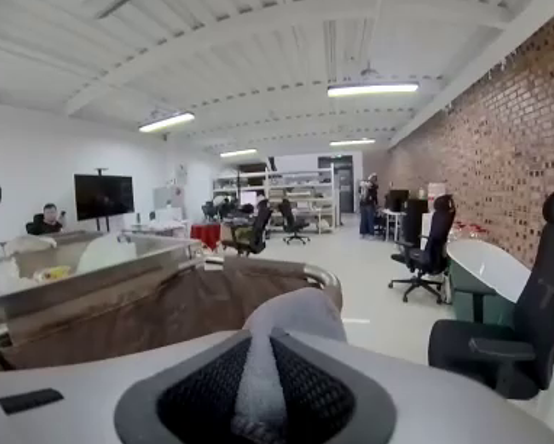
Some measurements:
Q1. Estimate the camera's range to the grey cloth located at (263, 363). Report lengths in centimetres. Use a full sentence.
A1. The grey cloth located at (263, 363) lies at roughly 9.9 centimetres from the camera.

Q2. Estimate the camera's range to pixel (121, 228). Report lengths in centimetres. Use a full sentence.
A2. Pixel (121, 228) lies at roughly 365.1 centimetres from the camera.

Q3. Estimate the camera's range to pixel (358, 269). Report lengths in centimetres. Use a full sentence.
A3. Pixel (358, 269) lies at roughly 329.9 centimetres from the camera.

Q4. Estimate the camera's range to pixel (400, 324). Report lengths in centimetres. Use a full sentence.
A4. Pixel (400, 324) lies at roughly 187.9 centimetres from the camera.

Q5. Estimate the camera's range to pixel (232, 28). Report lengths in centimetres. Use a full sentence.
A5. Pixel (232, 28) lies at roughly 165.8 centimetres from the camera.

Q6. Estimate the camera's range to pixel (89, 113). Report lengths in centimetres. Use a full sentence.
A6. Pixel (89, 113) lies at roughly 281.3 centimetres from the camera.

